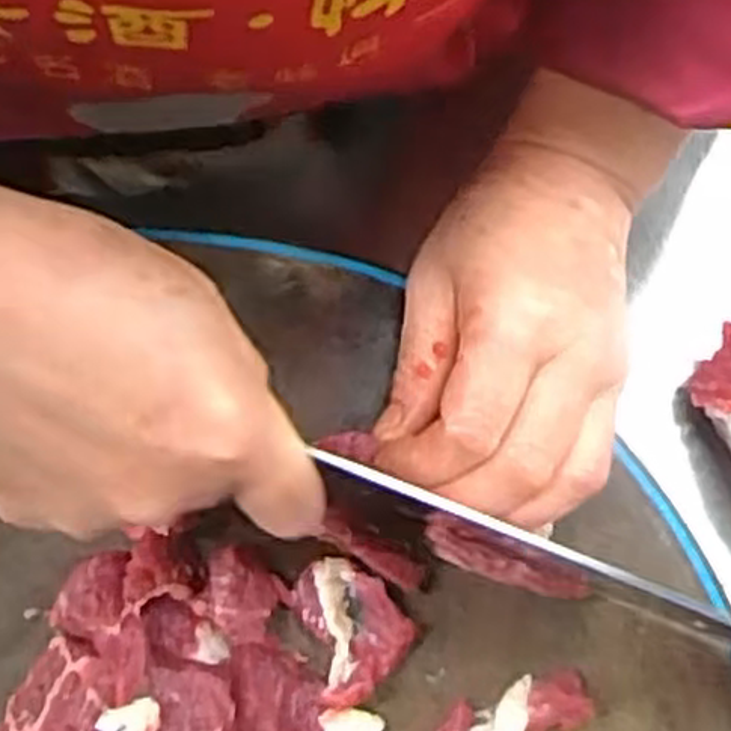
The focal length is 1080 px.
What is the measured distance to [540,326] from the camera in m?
0.302

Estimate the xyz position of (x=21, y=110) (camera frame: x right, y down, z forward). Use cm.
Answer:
(-9.7, -7.2, 30.0)

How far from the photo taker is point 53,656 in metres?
0.328

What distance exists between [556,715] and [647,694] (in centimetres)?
3.2

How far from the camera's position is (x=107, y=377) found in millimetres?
241

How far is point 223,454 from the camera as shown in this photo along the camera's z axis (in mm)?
251

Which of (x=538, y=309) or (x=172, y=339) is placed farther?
(x=538, y=309)

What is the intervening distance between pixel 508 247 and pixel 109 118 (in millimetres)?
120

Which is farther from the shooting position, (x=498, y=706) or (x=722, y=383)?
(x=722, y=383)

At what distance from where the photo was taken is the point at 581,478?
310 millimetres

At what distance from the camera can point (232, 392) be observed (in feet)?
0.827

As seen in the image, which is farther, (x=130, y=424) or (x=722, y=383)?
(x=722, y=383)

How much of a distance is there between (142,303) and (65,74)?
67mm

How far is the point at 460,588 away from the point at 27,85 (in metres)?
0.197

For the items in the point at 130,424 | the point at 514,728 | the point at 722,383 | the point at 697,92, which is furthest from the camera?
the point at 722,383

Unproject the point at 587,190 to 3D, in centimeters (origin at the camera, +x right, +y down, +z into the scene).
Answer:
(6.7, -5.3, 32.7)

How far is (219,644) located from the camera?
1.108ft

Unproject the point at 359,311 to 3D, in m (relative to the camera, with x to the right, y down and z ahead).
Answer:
(-0.002, -0.018, 0.356)

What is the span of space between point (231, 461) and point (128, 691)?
0.100m

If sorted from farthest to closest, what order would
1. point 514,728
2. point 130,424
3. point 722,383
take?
point 722,383 > point 514,728 > point 130,424

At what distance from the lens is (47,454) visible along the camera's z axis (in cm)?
24.6

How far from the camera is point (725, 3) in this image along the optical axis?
0.289m

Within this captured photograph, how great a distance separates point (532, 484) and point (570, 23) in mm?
132
